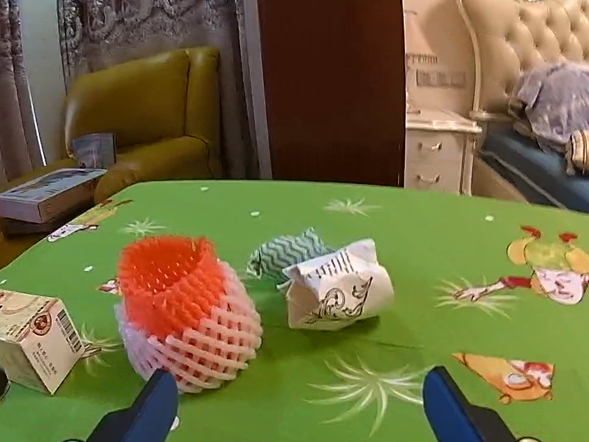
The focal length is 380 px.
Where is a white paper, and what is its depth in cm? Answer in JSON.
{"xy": [337, 289], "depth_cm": 22.4}
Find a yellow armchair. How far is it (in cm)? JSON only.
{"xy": [158, 105], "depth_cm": 138.0}
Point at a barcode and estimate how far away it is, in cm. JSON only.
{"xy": [64, 317], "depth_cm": 23.0}
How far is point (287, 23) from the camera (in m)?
0.588
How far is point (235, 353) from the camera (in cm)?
21.2
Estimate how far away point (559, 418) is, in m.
0.169
